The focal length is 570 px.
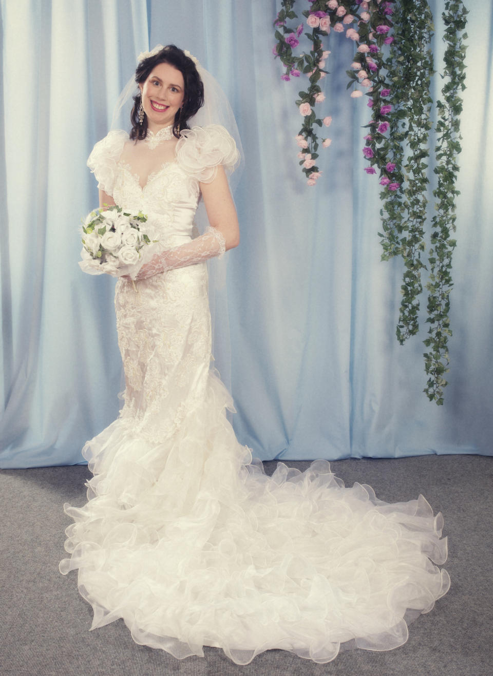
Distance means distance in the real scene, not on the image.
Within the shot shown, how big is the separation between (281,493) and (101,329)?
1565mm

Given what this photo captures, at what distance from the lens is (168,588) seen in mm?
2109

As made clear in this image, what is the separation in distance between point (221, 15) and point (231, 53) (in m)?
0.22

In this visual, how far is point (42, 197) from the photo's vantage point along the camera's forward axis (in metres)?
3.52

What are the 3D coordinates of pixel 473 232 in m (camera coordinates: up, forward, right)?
(0.67, 3.63, 1.43)

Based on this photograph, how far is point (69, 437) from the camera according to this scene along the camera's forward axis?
3.60 meters

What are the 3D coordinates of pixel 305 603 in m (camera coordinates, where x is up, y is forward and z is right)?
(-0.95, 2.06, 0.21)

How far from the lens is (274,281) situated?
363cm

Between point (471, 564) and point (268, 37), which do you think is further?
point (268, 37)

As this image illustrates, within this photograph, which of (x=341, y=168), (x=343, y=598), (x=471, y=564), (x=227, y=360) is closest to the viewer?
(x=343, y=598)

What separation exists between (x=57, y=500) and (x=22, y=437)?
0.71 m

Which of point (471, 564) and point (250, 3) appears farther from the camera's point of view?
point (250, 3)

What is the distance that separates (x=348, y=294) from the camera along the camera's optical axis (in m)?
3.64

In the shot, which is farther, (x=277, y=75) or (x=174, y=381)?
(x=277, y=75)

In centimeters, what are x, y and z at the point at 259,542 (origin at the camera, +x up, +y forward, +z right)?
(-85, 240, 5)

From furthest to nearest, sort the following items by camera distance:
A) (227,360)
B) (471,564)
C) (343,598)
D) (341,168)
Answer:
(341,168) → (227,360) → (471,564) → (343,598)

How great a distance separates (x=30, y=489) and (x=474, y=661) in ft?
7.85

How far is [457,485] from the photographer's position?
333 cm

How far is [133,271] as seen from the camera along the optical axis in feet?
7.54

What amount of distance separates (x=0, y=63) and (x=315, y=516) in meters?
3.16

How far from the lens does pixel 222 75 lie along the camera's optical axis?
3.40m

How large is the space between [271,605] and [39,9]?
11.3ft

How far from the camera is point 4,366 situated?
366 cm
